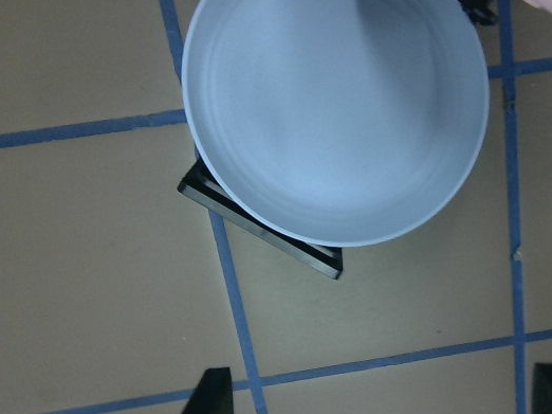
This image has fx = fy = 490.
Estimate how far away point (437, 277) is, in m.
0.424
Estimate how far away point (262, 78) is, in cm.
34.0
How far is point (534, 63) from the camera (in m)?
0.377
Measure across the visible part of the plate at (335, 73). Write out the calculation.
Physical span ≈ 18.8 cm
Edge pixels: (183, 96), (488, 96)
Span in pixels = 488 − 183 = 305 px
